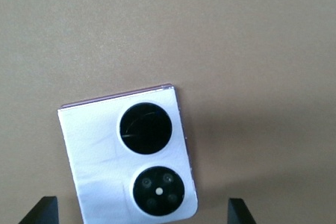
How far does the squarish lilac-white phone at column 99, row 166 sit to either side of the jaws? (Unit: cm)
2.9 left

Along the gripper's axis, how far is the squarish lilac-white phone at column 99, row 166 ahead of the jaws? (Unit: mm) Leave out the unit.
18

